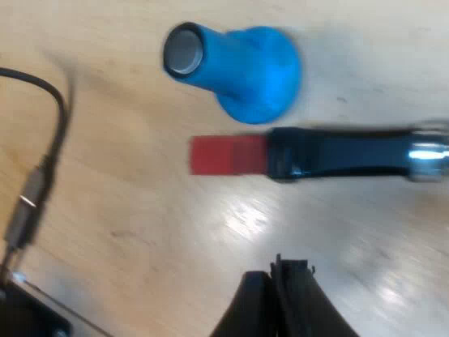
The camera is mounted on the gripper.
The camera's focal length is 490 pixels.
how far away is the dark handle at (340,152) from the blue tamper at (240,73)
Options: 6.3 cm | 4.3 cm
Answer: 6.3 cm
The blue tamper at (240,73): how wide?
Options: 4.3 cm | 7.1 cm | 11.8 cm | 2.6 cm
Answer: 4.3 cm
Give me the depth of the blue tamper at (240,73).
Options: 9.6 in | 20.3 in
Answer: 9.6 in
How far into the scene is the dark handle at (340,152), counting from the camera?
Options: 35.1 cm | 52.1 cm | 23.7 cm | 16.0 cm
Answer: 23.7 cm
